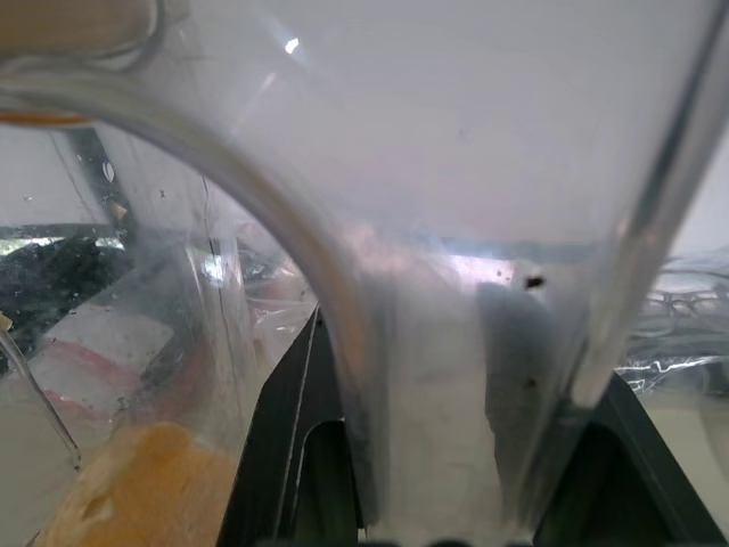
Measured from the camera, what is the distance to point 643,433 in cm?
6.6

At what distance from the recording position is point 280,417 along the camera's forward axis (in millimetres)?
61

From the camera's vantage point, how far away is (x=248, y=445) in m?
0.059

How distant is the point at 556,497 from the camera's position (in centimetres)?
6.9

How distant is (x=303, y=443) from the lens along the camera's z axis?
2.33 inches

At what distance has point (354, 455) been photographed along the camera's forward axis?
0.222ft

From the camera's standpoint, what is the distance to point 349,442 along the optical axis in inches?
2.58

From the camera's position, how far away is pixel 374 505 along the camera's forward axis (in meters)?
0.071
